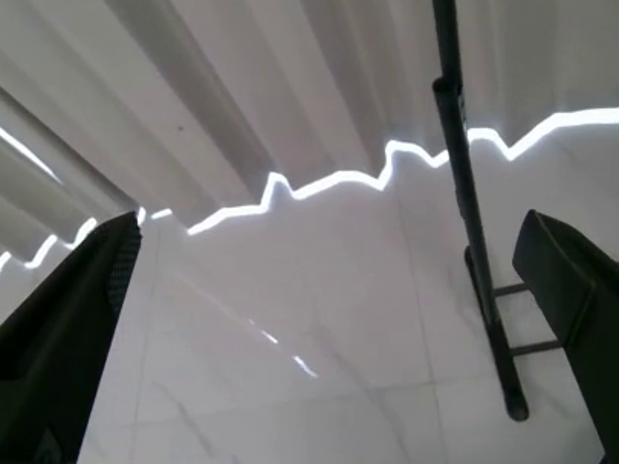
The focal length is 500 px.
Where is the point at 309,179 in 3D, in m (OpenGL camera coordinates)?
(-0.003, 0.151, -1.437)

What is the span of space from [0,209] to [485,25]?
147.7 centimetres

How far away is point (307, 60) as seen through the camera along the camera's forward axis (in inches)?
44.76

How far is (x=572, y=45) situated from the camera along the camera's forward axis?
44.96 inches

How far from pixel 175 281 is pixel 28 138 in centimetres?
55.1

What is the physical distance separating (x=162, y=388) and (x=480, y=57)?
3.701 feet

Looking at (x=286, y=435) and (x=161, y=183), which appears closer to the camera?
(x=286, y=435)

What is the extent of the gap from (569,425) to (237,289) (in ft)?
2.723

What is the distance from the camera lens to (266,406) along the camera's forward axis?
117.0 cm

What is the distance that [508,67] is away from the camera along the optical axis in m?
1.156

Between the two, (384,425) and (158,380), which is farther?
(158,380)

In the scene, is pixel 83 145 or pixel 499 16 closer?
pixel 499 16

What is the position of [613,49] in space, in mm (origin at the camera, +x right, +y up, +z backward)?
(683, 411, -1148)

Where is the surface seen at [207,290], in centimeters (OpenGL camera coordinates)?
(-29.0, -16.6, -138.8)

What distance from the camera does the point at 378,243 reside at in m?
1.295

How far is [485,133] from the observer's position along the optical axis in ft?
4.350

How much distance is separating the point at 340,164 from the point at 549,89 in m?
0.546

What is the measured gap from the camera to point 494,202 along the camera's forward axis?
1.251m

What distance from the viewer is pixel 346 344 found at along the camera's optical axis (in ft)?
3.902

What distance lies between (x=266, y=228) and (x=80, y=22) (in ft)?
2.257

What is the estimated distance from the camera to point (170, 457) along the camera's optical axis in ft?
3.859
